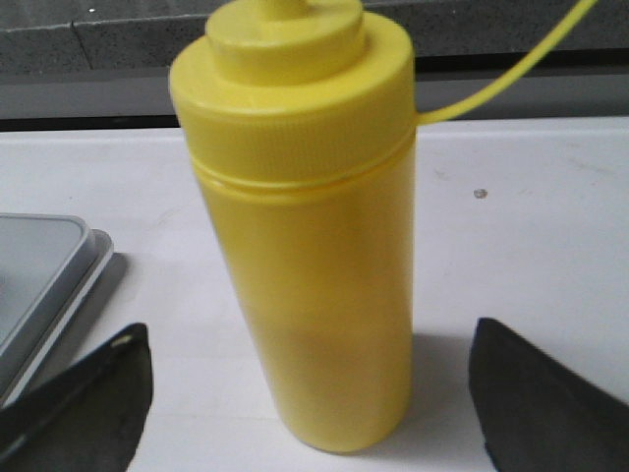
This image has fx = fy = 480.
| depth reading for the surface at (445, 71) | 14.8 inches |
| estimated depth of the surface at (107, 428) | 3.5 inches |
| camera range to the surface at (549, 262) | 10.9 inches |
